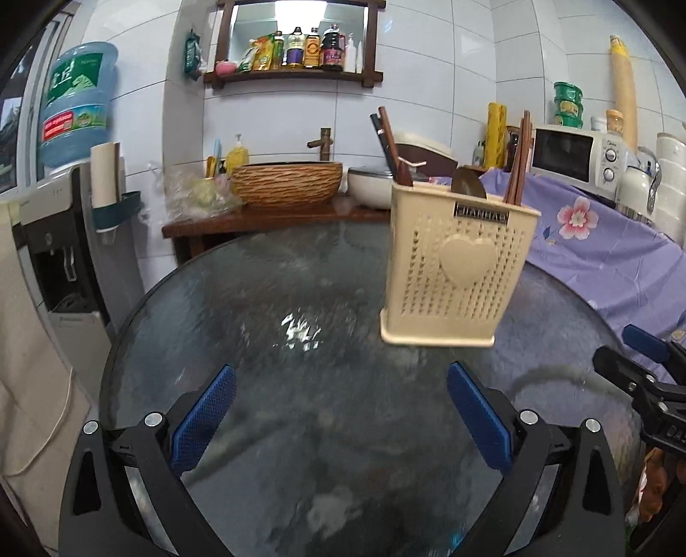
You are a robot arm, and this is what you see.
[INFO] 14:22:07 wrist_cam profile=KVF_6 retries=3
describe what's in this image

A gripper with blue pads reaches over a dark round table holding a cream utensil holder, with a water dispenser, a basin under a mirror and a microwave behind it.

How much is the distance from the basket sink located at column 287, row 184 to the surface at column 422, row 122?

About 80.6cm.

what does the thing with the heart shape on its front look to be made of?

molded plastic

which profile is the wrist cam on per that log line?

KVF_6

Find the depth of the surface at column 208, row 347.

About 24.5cm.

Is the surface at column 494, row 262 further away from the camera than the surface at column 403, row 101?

No.

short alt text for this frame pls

Gripper view of a round table in a tiled room

